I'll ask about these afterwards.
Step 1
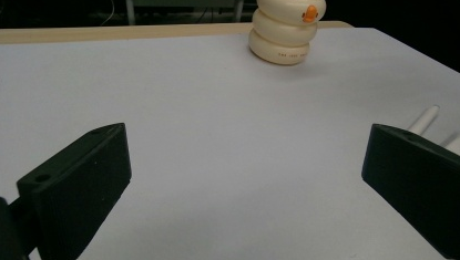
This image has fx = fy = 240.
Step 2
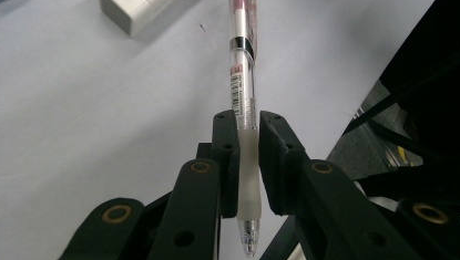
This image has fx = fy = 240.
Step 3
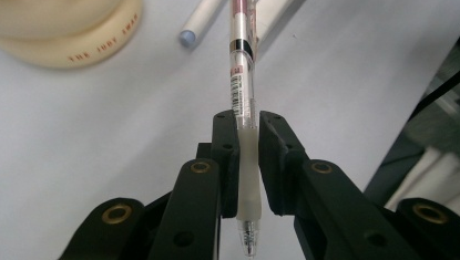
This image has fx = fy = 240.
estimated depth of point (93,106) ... 16.5 centimetres.
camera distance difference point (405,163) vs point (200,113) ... 2.7 centimetres.
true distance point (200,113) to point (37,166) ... 11.0 centimetres.
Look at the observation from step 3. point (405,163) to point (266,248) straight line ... 14.1 centimetres.
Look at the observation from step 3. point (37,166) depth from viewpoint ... 15.1 centimetres.
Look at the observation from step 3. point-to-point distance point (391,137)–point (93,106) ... 23.2 centimetres.
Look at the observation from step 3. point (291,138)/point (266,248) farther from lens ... Point (266,248).
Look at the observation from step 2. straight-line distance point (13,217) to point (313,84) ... 18.0 centimetres.
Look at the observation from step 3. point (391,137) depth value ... 19.9 centimetres.
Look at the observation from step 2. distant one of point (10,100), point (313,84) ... Point (313,84).
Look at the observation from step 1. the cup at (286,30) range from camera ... 34.5 centimetres.
